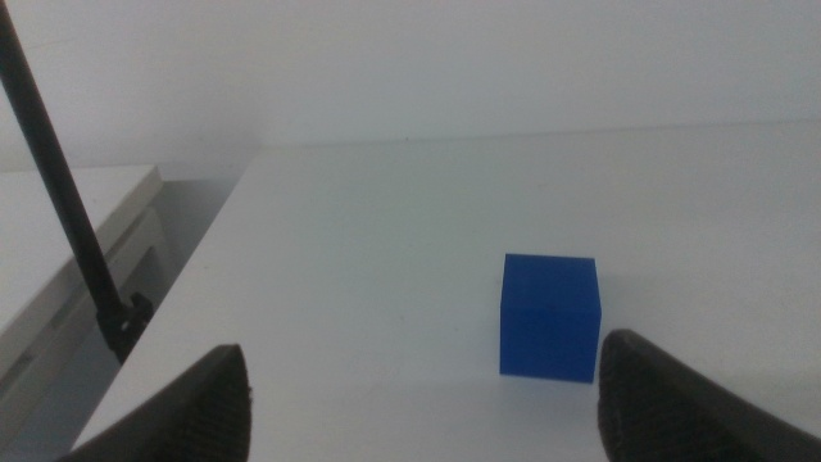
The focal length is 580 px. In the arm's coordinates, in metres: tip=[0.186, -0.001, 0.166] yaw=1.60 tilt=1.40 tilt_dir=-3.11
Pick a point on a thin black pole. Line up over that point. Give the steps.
Thin black pole: pixel (63, 204)
Going straight down, the gripper lands: below the picture
Gap right in the picture ~ -0.254 m
Gap up in the picture ~ 0.283 m
Picture right, in the arm's axes = (cos(yaw), sin(yaw)) = (cos(1.60), sin(1.60)) = (-0.029, 1.000)
Picture up, in the arm's axes = (-sin(yaw), cos(yaw)) = (-1.000, -0.029)
Move = gap right * picture right + gap up * picture up = -0.254 * (-0.029, 1.000) + 0.283 * (-1.000, -0.029) = (-0.276, -0.262) m
Target = tip + move = (0.186, -0.001) + (-0.276, -0.262) = (-0.090, -0.263) m
Length of the move = sqrt((-0.276)**2 + (-0.262)**2) = 0.381 m
Lined up already (within 0.02 m)? 0.381 >= 0.02, so no
